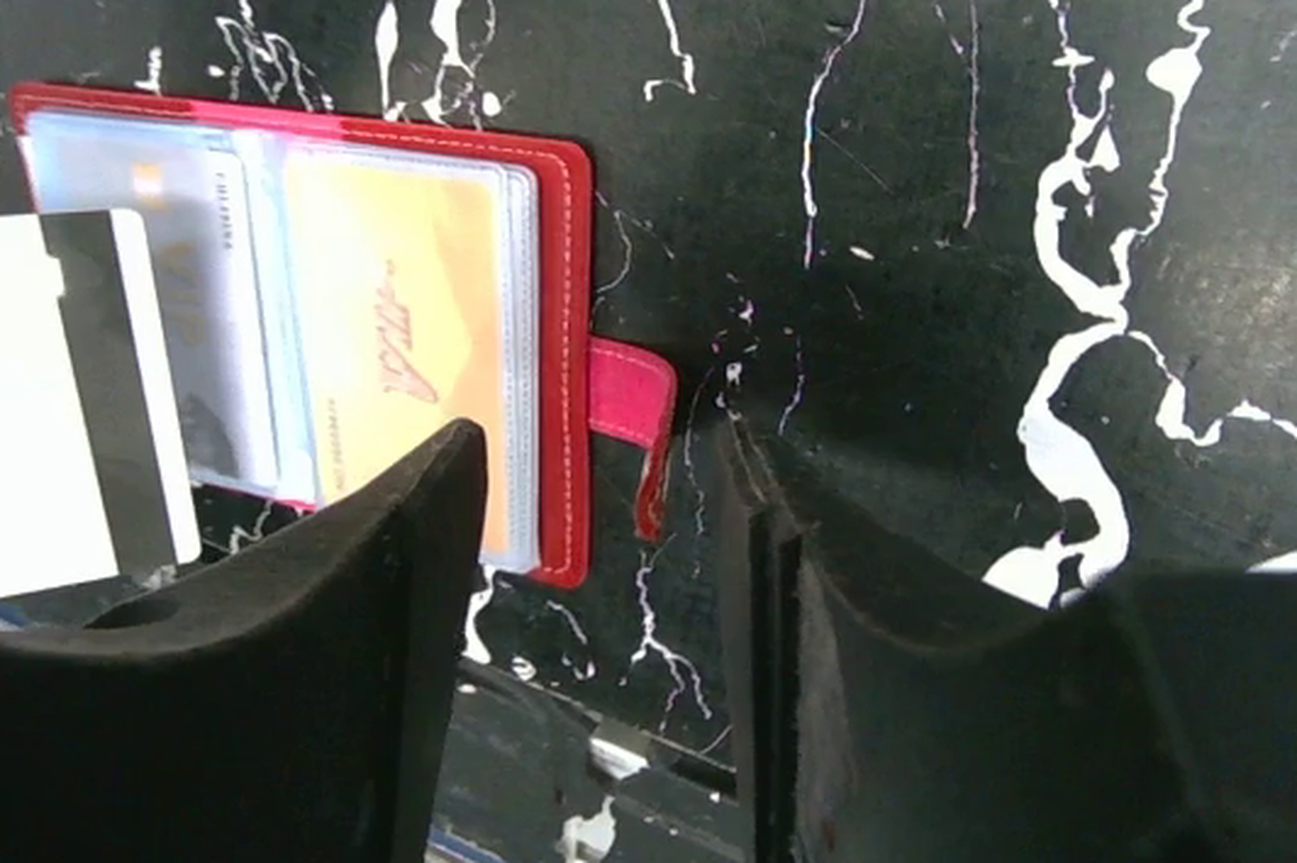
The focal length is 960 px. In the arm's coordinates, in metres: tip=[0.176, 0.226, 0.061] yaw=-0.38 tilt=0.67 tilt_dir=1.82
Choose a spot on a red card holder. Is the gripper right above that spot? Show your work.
Red card holder: pixel (559, 162)
Spot straight below the gripper: (709, 332)
Error right in the picture ≈ -0.030 m
Error up in the picture ≈ 0.033 m
Picture right, in the arm's axes = (cos(yaw), sin(yaw)) = (cos(-0.38), sin(-0.38)) = (0.929, -0.371)
Picture up, in the arm's axes = (-sin(yaw), cos(yaw)) = (0.371, 0.929)
Move = error right * picture right + error up * picture up = -0.030 * (0.929, -0.371) + 0.033 * (0.371, 0.929) = (-0.016, 0.042) m
Target = tip + move = (0.176, 0.226) + (-0.016, 0.042) = (0.160, 0.268) m
Length of the move = sqrt((-0.016)^2 + 0.042^2) = 0.045 m
Lined up (within 0.02 m)? 0.045 >= 0.02, so no
